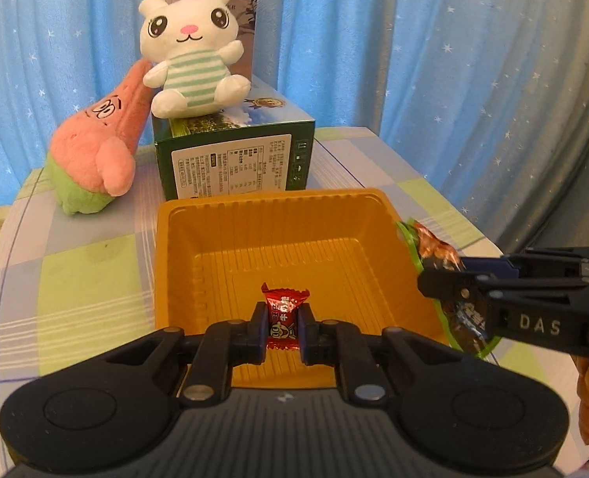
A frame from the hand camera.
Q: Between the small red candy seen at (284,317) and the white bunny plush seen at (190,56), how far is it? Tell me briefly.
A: roughly 0.295m
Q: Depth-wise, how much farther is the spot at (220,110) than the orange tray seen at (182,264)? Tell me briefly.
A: 0.057m, approximately.
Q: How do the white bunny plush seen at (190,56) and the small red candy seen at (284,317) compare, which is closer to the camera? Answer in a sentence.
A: The small red candy is nearer.
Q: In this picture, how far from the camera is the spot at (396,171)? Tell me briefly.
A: Roughly 0.541m from the viewpoint.
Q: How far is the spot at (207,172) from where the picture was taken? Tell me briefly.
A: Somewhere near 0.340m.
